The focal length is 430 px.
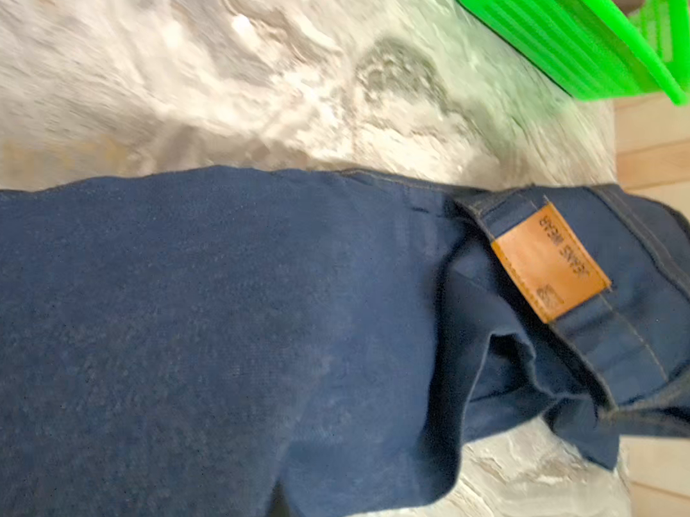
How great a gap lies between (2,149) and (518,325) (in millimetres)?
296

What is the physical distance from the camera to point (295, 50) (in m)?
0.283

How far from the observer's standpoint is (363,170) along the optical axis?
31.9 centimetres

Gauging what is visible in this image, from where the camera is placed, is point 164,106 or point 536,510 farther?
point 536,510

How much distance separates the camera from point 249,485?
0.083 metres

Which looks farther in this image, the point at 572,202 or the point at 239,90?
the point at 572,202

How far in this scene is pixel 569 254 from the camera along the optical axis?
1.151ft

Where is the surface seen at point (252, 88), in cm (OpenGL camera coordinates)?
(-5.7, 9.8, -25.5)

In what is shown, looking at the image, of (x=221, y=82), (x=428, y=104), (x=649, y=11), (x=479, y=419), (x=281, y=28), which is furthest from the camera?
(x=649, y=11)

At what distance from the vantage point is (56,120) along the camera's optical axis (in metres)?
0.171

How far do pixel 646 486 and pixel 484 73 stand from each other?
21.90 inches

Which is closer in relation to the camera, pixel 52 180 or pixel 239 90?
pixel 52 180

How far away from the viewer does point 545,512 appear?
473 millimetres

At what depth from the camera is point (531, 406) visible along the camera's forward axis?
382 mm

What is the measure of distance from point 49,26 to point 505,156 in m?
0.425

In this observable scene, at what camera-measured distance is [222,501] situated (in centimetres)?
7.9

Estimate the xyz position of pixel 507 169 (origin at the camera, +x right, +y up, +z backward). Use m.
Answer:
(0.154, 0.085, -0.481)

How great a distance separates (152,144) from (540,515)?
0.463 m

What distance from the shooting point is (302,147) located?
28.1cm

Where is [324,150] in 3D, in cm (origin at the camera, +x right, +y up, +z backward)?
(-1.6, 6.9, -29.6)

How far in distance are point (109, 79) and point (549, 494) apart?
19.95 inches

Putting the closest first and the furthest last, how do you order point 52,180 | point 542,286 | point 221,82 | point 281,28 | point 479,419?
point 52,180 → point 221,82 → point 281,28 → point 542,286 → point 479,419

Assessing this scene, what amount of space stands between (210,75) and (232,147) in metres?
0.041
